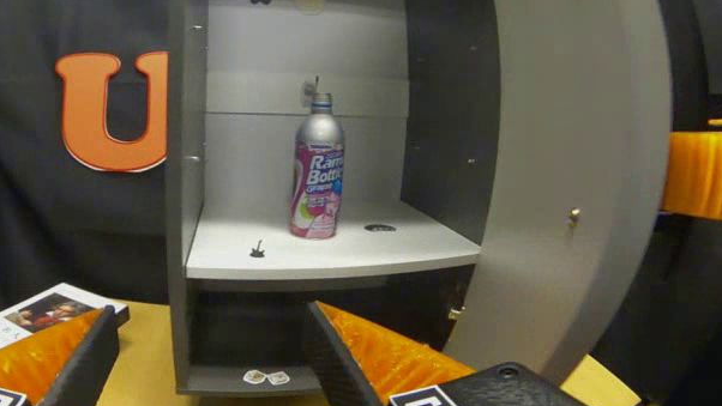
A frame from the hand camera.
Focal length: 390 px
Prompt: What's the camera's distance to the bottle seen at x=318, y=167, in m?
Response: 0.431 meters

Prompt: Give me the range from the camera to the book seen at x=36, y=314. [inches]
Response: 16.9 inches

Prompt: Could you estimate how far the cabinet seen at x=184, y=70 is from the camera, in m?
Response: 0.272 meters

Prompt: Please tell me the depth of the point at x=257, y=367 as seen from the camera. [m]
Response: 0.457 meters

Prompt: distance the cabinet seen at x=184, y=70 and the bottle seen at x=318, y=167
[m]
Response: 0.200 meters

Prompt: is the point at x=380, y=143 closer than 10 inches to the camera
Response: No

